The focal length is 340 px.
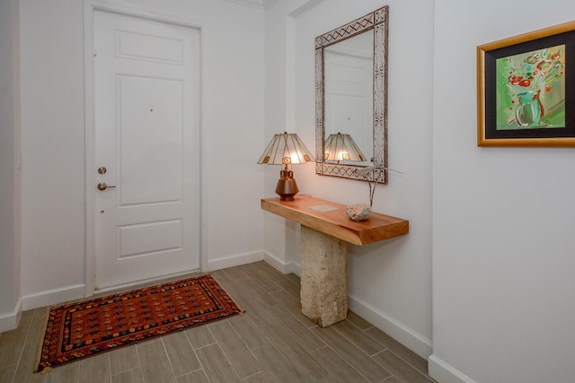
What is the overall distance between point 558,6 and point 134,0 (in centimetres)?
301

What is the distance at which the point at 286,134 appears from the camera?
283 centimetres

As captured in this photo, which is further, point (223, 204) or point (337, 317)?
point (223, 204)

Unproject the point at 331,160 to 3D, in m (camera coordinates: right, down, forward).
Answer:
(0.36, -0.26, 2.78)

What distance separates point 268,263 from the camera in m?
3.65

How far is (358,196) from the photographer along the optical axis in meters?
2.52

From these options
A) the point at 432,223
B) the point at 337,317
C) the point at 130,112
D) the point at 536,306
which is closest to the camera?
the point at 536,306

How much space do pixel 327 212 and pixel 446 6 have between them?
137 centimetres

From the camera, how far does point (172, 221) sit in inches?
130

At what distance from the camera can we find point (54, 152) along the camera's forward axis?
2662mm

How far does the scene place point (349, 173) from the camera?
259 centimetres

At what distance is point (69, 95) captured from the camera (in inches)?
106

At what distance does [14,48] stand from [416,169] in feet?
9.32

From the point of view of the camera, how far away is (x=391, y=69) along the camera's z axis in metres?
2.21

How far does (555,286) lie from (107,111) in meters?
3.23

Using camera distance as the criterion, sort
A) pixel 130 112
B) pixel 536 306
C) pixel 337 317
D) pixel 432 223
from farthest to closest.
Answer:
pixel 130 112 > pixel 337 317 > pixel 432 223 > pixel 536 306

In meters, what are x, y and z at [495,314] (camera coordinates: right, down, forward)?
(0.96, 0.57, 1.58)

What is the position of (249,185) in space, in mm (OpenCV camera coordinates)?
(-405, -67, 3613)

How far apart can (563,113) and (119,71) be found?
10.1 ft

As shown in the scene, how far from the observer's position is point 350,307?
264 cm

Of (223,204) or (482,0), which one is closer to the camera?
(482,0)

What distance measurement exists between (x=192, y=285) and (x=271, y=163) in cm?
132

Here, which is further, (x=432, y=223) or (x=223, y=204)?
(x=223, y=204)
